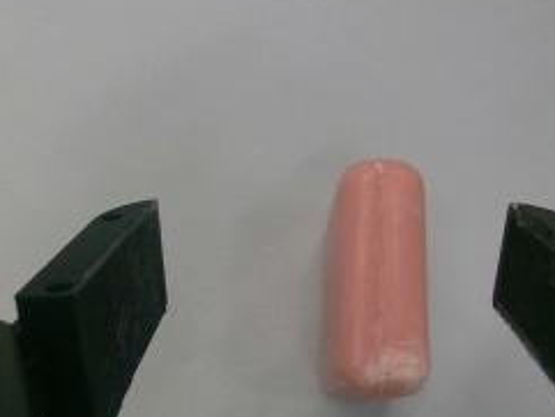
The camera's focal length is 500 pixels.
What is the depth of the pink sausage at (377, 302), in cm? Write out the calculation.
True span ≈ 7.6 cm
Edge pixels: (377, 160), (377, 397)
Span in pixels = 397 - 160 = 237 px
Depth = focal length * true span / span in pixels = 500 * 7.6 / 237 = 16.0 cm
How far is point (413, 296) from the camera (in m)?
0.153
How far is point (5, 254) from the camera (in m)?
0.207
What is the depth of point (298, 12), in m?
0.255
